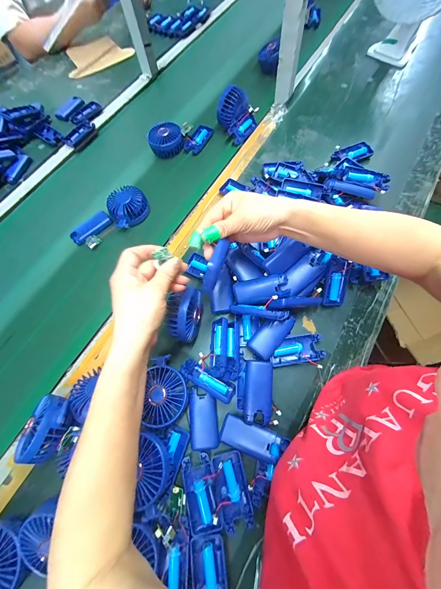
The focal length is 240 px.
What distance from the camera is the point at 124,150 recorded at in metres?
0.761

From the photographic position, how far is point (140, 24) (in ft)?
2.048

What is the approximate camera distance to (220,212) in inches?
12.39

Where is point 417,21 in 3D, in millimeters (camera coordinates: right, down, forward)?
(461, -638, 562)

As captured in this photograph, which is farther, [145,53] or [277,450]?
[145,53]

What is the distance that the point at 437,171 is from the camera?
1.715ft

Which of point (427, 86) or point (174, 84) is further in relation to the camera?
point (174, 84)

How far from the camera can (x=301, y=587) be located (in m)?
0.172

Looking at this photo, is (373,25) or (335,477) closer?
(335,477)

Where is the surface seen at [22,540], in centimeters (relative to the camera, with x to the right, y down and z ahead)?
(-25.3, 31.3, 30.6)

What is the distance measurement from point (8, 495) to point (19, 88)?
1.024 meters

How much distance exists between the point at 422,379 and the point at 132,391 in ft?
0.989

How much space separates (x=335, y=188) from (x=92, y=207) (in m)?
0.643

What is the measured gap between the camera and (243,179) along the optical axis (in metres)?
0.561

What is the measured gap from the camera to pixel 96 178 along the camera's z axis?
69.7cm

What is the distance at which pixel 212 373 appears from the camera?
1.322 ft

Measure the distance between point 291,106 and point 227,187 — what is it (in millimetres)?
315

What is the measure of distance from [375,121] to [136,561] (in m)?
0.906

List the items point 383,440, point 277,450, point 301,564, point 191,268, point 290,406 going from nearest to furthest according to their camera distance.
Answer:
point 301,564
point 383,440
point 277,450
point 290,406
point 191,268

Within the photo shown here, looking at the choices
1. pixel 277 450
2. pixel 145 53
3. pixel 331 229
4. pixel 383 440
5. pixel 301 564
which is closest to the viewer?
pixel 301 564

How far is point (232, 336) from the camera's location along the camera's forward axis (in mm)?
407

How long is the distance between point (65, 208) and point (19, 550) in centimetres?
67.5

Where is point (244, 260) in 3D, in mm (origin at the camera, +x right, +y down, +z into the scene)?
(43, -61, 434)
